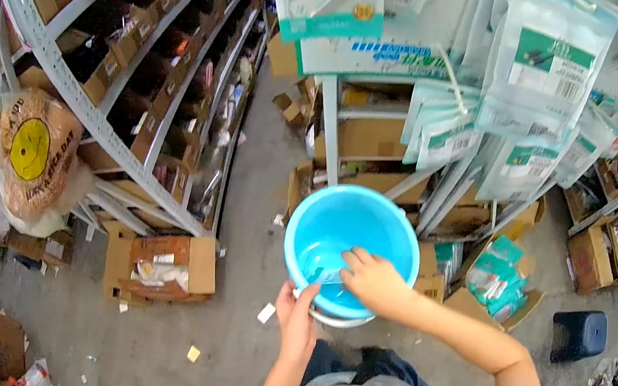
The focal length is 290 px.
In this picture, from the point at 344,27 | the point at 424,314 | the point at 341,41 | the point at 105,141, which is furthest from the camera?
the point at 105,141

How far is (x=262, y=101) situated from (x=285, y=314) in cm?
191.3

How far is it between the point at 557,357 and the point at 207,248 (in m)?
2.098

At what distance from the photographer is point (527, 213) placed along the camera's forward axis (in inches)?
46.28

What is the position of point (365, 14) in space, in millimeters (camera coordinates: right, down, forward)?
(56, -203, 273)

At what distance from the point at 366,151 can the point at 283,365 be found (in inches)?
24.03

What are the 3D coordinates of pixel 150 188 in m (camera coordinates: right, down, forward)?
(-0.576, -0.021, 0.922)

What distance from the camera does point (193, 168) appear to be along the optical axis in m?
1.244

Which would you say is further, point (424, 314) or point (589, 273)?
point (589, 273)

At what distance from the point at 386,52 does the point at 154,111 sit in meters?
0.861

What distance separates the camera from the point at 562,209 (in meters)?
1.444

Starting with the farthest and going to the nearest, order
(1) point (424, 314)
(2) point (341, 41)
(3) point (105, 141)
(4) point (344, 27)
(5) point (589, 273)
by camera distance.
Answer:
(5) point (589, 273), (3) point (105, 141), (2) point (341, 41), (1) point (424, 314), (4) point (344, 27)

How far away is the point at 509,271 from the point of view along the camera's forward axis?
1.127 metres

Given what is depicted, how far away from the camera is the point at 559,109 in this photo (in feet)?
0.846

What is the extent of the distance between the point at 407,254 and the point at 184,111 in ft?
3.881

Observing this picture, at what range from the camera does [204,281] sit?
121.2 centimetres

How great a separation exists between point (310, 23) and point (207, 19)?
1282 millimetres

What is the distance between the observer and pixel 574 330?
974 millimetres

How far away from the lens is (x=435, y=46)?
39.2 centimetres

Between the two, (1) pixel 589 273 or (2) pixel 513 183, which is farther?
(1) pixel 589 273

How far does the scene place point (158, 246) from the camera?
1392mm

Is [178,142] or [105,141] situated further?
[178,142]

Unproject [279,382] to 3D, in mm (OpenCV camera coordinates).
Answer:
(-50, 256, 328)
